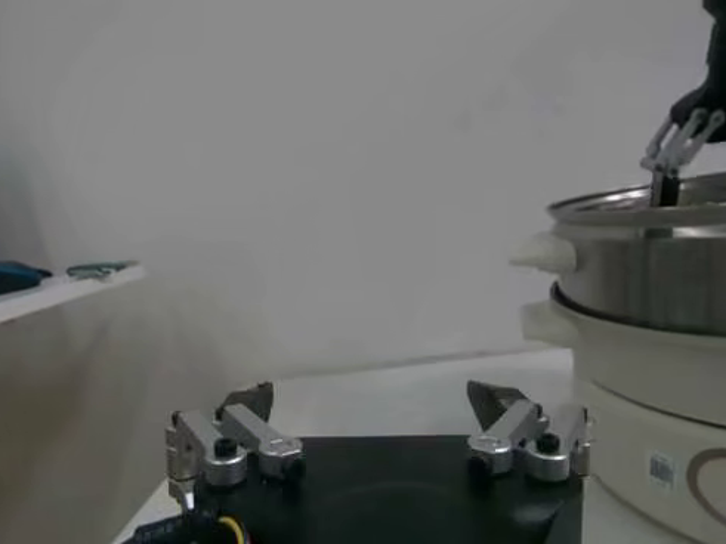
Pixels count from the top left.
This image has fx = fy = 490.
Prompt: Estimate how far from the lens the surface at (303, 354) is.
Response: Somewhere near 749 mm.

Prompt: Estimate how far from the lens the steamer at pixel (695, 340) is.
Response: Somewhere near 282 mm.

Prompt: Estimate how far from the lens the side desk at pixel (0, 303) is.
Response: Somewhere near 449 mm.

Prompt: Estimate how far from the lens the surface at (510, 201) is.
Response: Somewhere near 672 mm.

